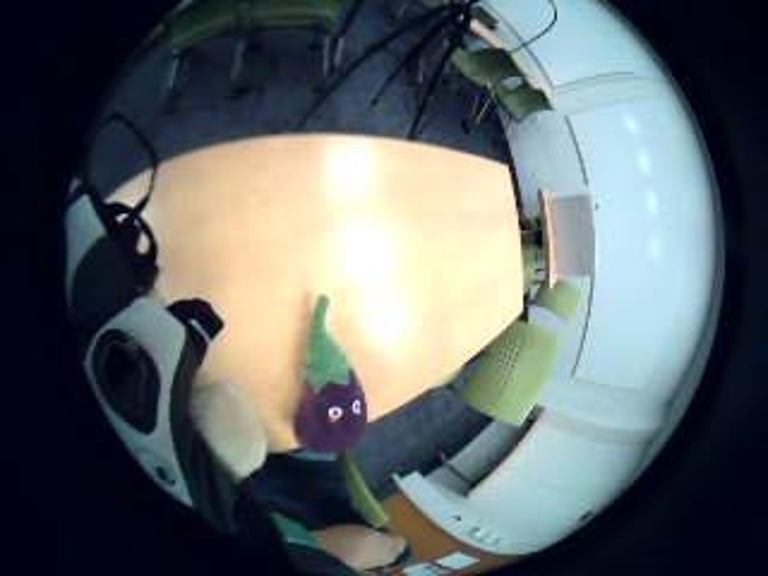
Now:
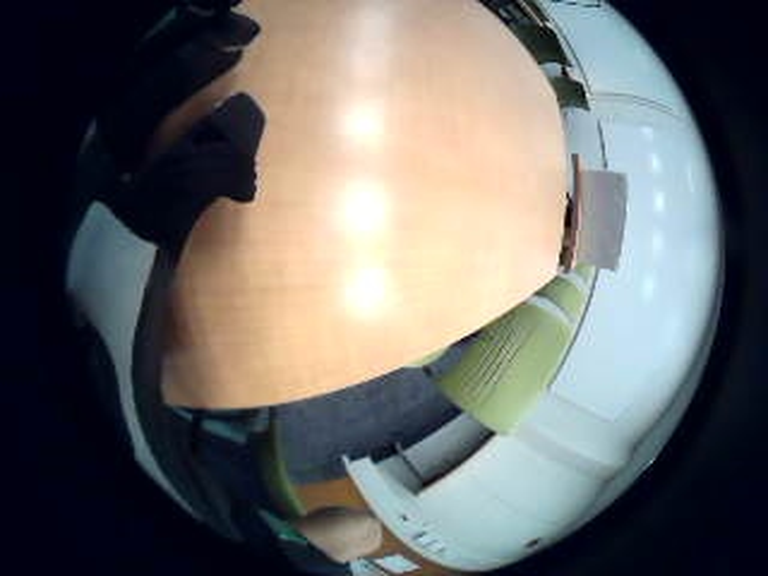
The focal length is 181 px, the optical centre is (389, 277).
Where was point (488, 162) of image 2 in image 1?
[441, 320]
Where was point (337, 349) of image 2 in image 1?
[401, 397]
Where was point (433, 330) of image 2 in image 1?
[429, 383]
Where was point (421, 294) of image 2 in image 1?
[422, 375]
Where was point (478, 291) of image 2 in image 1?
[446, 364]
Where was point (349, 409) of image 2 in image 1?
[392, 431]
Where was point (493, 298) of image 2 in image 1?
[456, 361]
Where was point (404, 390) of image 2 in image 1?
[438, 406]
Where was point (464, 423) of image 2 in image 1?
[500, 425]
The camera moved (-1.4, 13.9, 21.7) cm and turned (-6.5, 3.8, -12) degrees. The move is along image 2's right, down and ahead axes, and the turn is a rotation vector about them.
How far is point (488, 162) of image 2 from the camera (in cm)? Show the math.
In image 1: (441, 320)
Lens distortion: too large to triangulate
Depth by eye ≈ 10.5 cm
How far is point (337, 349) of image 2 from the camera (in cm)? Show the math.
In image 1: (401, 397)
Lens distortion: too large to triangulate
Depth by eye ≈ 8.1 cm
